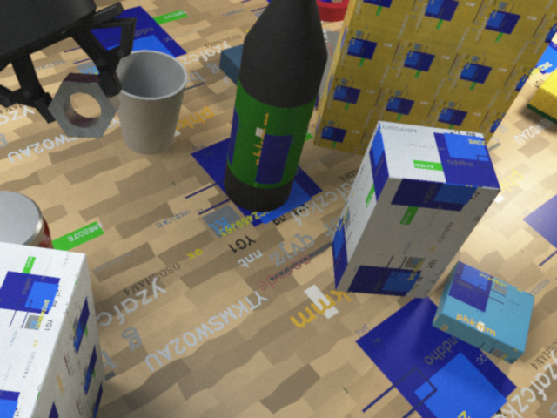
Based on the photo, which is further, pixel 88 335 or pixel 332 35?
pixel 332 35

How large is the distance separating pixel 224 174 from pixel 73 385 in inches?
12.60

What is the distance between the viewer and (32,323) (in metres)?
0.311

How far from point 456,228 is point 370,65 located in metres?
0.210

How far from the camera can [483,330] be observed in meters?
0.552

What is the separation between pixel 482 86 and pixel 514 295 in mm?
222

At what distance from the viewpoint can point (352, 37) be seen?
591mm

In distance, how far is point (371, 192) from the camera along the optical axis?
49.3 cm

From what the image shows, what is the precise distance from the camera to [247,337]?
535 mm

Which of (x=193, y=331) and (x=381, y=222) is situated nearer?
(x=381, y=222)

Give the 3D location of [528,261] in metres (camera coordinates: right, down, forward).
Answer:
(0.282, 0.059, 0.651)

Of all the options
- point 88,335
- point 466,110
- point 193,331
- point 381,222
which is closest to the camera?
point 88,335

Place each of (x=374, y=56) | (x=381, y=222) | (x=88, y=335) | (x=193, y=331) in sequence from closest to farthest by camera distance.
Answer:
(x=88, y=335), (x=381, y=222), (x=193, y=331), (x=374, y=56)

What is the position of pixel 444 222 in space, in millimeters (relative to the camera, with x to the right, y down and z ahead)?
(142, 12, 497)

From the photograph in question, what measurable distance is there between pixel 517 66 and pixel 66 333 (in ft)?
1.648

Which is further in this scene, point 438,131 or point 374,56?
point 374,56

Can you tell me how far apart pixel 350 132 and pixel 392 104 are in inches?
2.47

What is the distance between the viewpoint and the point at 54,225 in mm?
577

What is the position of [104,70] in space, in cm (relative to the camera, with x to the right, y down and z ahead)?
(-11.4, -9.0, 37.6)

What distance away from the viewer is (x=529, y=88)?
869 mm

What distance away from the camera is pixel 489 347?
0.561 metres

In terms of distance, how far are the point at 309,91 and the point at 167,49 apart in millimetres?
342

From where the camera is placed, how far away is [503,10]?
550mm
